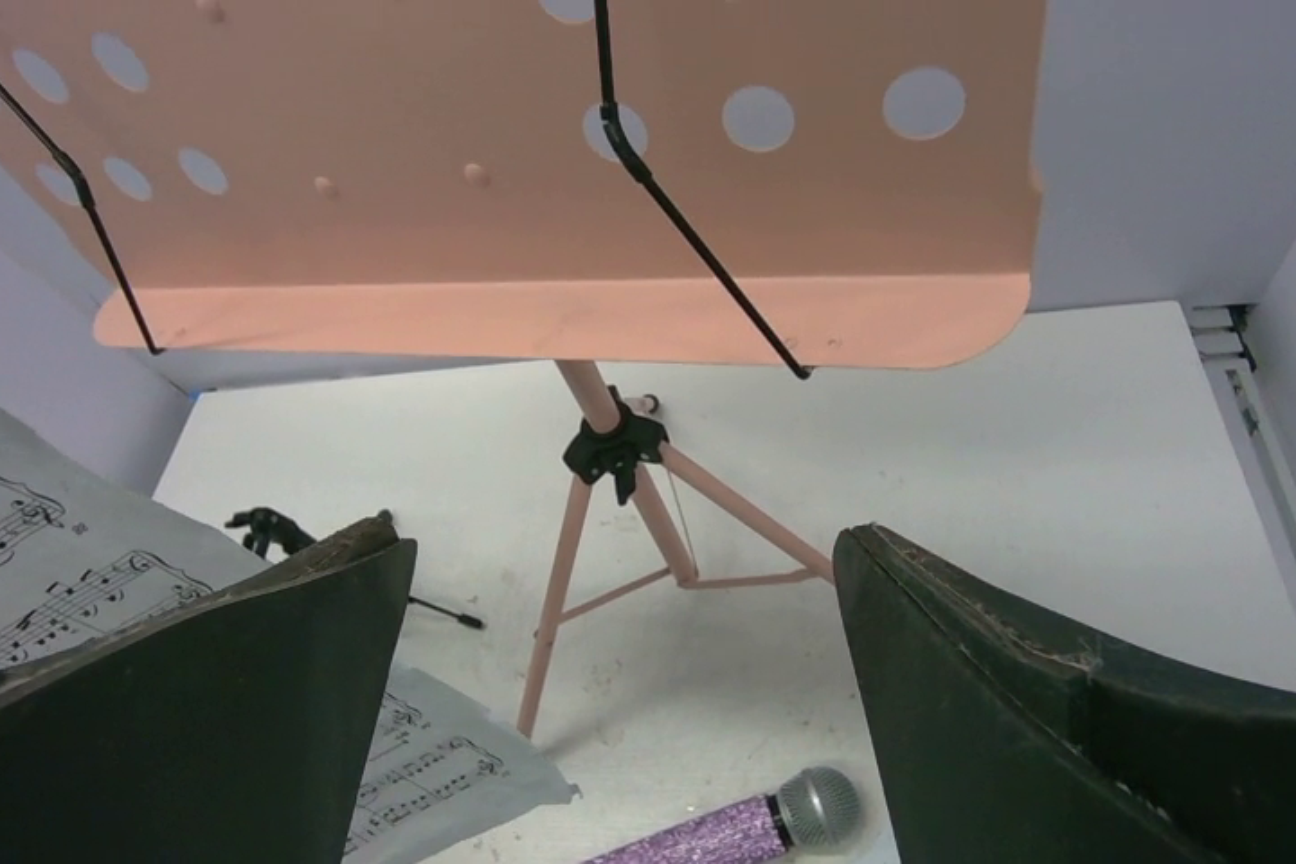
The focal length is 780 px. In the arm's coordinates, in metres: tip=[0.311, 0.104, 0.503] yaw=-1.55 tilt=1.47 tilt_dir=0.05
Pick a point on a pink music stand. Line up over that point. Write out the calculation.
Pink music stand: at (366, 202)
Going straight down, the gripper lands at: (809, 830)
Offset right in the image ≈ -0.106 m
Offset up in the image ≈ 0.158 m
Image right, in the arm's axes = (cos(yaw), sin(yaw)) = (cos(-1.55), sin(-1.55)) = (0.021, -1.000)
Image up, in the arm's axes = (-sin(yaw), cos(yaw)) = (1.000, 0.021)
Move = offset right × image right + offset up × image up = -0.106 × (0.021, -1.000) + 0.158 × (1.000, 0.021) = (0.156, 0.109) m
New position = tip + move = (0.311, 0.104) + (0.156, 0.109) = (0.467, 0.213) m
Length of the move = √(0.156² + 0.109²) = 0.190 m
Lined up before the move (within 0.02 m)? 0.190 ≥ 0.02, so no
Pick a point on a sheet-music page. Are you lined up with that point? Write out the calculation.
Sheet-music page: at (31, 557)
Going straight down, the gripper lands at: (809, 830)
Offset right in the image ≈ -0.146 m
Offset up in the image ≈ 0.009 m
Image right, in the arm's axes = (cos(yaw), sin(yaw)) = (cos(-1.55), sin(-1.55)) = (0.021, -1.000)
Image up, in the arm's axes = (-sin(yaw), cos(yaw)) = (1.000, 0.021)
Move = offset right × image right + offset up × image up = -0.146 × (0.021, -1.000) + 0.009 × (1.000, 0.021) = (0.006, 0.146) m
New position = tip + move = (0.311, 0.104) + (0.006, 0.146) = (0.317, 0.250) m
Length of the move = √(0.006² + 0.146²) = 0.146 m
Lined up (within 0.02 m)? 0.146 ≥ 0.02, so no
